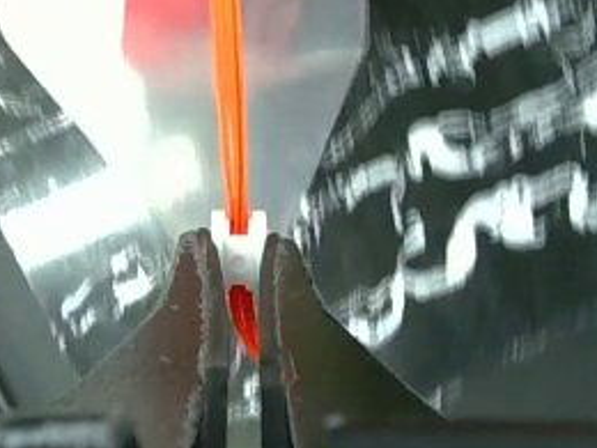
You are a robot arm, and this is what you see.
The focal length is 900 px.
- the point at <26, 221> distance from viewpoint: 37.8 centimetres
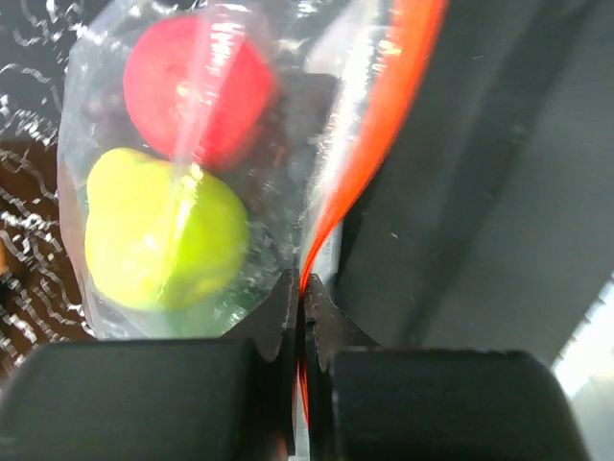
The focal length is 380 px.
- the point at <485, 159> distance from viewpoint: 17.9 centimetres
